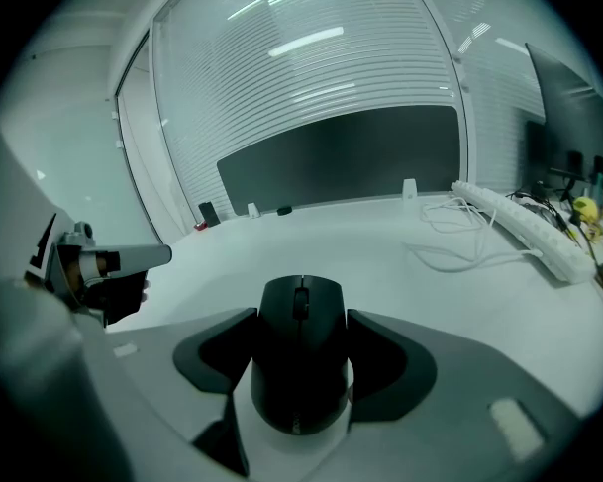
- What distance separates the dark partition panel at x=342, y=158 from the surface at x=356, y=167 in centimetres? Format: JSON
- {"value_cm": 5}
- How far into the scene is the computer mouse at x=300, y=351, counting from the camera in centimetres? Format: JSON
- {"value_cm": 8}
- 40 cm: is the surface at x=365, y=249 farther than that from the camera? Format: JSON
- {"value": false}
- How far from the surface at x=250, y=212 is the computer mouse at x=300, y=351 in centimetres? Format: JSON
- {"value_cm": 55}
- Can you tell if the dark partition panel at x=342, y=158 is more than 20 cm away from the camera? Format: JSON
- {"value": true}
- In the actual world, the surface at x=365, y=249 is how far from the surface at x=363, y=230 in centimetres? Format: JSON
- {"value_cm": 7}
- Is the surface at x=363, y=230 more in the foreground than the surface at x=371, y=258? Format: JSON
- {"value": false}
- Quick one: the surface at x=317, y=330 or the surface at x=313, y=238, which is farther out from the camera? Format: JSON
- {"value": "surface at x=313, y=238"}
